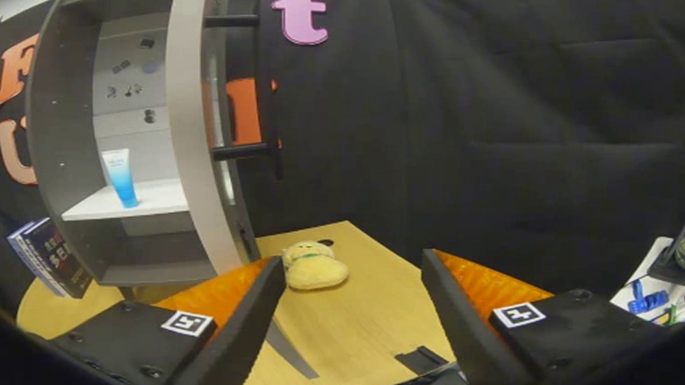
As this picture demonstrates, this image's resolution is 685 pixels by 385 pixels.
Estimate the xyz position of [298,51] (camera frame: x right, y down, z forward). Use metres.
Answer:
(-0.174, -0.619, 1.013)

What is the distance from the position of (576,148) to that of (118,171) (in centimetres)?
123.0

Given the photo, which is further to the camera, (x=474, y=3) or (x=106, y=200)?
(x=474, y=3)

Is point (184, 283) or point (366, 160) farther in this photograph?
point (366, 160)

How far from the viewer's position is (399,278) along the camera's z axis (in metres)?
0.76

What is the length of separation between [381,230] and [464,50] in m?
0.96

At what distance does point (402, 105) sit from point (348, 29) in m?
0.45

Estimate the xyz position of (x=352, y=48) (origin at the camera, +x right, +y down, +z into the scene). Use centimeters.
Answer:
(4.1, -67.9, 108.2)

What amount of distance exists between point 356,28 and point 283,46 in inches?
13.18

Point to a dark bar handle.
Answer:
(265, 89)

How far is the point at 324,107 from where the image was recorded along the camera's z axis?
3.633 feet

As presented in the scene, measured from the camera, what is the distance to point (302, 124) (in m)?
1.09

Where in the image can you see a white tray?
(652, 283)

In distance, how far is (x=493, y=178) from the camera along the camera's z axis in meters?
1.00

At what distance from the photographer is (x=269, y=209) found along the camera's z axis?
1146 mm

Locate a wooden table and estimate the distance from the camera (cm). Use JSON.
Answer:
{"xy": [359, 327], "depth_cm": 57.2}

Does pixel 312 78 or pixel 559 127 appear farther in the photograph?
pixel 312 78

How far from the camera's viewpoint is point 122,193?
50.7cm

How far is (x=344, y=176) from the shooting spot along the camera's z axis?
1213 millimetres

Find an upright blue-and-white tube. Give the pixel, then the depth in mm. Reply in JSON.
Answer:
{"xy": [119, 178], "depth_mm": 484}

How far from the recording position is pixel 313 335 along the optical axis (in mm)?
542

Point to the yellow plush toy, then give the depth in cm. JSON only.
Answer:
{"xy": [312, 266], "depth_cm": 73.0}
